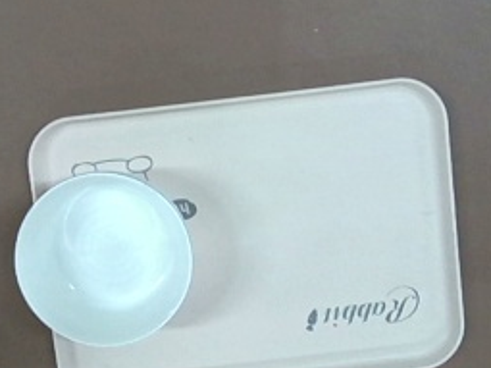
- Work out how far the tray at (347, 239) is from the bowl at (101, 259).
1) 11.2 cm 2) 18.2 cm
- 2
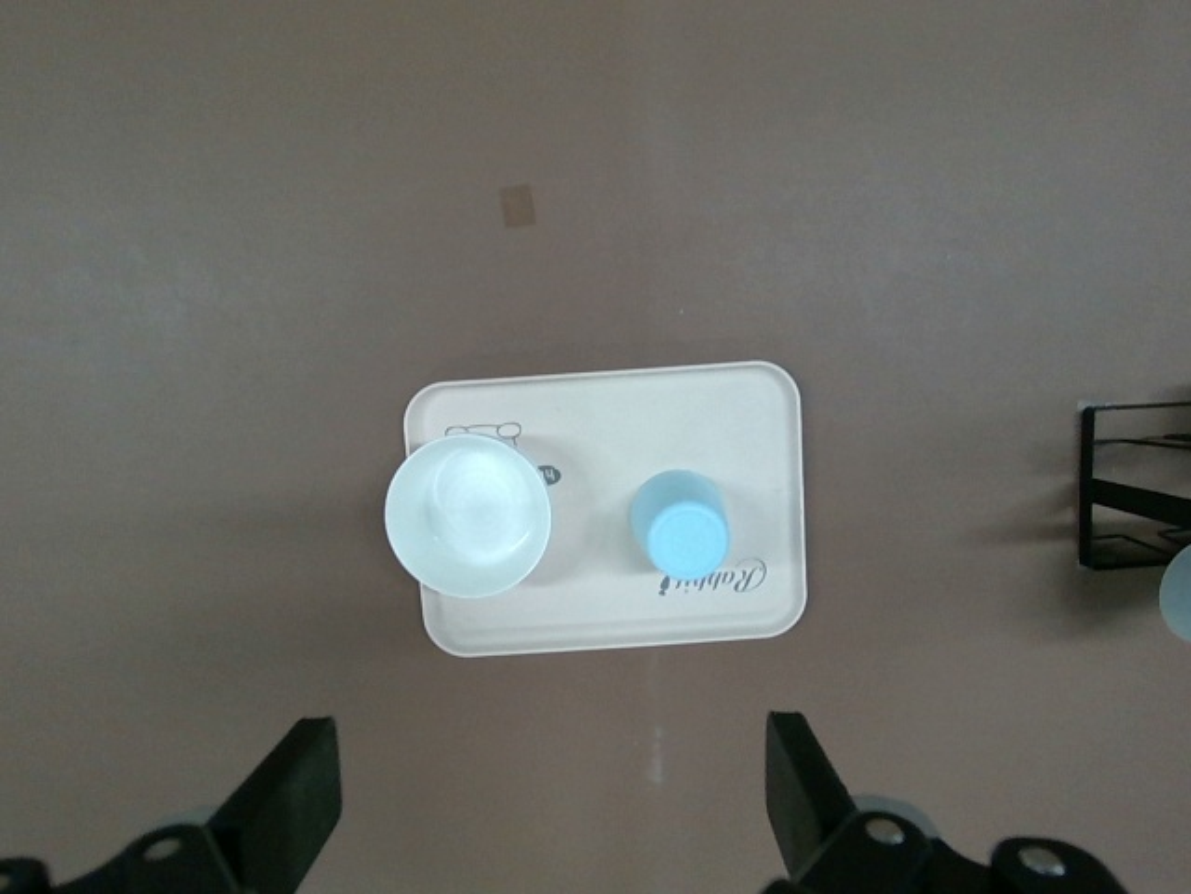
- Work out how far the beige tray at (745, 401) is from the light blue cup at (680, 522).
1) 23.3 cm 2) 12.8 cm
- 2
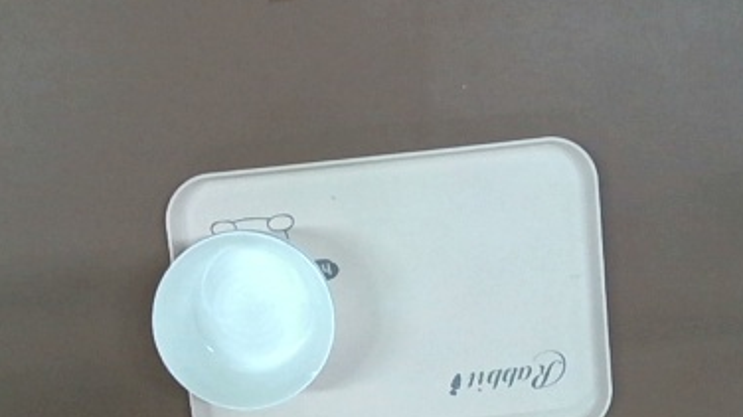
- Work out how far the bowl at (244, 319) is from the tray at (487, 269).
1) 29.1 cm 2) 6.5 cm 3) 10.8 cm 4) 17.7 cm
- 4
